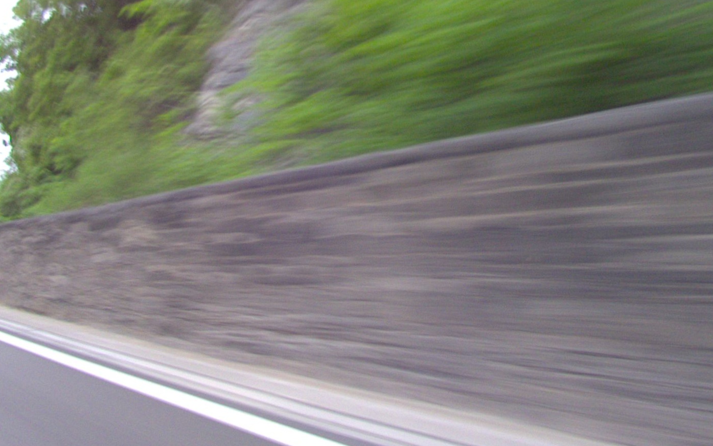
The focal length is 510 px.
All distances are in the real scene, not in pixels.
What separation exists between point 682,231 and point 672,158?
1.74ft

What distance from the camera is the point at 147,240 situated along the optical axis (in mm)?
8635

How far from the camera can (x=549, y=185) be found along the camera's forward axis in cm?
447

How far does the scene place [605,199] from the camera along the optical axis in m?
4.27

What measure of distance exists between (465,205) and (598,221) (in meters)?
1.11

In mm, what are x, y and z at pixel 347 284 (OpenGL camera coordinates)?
(-109, -667, -5689)

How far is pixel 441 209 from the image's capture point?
5142 mm

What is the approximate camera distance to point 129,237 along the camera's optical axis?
29.7ft

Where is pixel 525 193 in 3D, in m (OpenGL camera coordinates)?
(1.44, 0.24, -4.59)

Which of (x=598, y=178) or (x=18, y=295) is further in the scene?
(x=18, y=295)

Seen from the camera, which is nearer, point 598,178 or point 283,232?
point 598,178

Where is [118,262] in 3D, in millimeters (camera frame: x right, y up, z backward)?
(-4527, -713, -9283)

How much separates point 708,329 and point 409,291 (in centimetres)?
238

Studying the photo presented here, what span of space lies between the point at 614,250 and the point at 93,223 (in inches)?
377

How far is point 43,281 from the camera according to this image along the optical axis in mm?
12014

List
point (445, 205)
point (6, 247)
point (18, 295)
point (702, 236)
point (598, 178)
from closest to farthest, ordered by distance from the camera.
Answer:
point (702, 236)
point (598, 178)
point (445, 205)
point (18, 295)
point (6, 247)

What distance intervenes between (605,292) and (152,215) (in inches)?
278

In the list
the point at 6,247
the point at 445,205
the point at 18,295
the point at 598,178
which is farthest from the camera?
the point at 6,247

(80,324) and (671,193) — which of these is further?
(80,324)

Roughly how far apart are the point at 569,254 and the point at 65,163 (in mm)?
28958

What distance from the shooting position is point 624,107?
4227mm

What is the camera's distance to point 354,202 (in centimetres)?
576

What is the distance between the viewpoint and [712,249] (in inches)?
149
